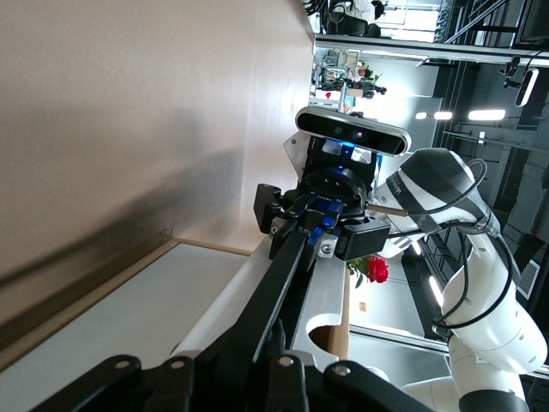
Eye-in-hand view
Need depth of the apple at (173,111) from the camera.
No apple in view, so I can't say.

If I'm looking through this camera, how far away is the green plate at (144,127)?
There isn't a green plate in this view.

Report the depth value at the white panel at (129,326).
243 mm.

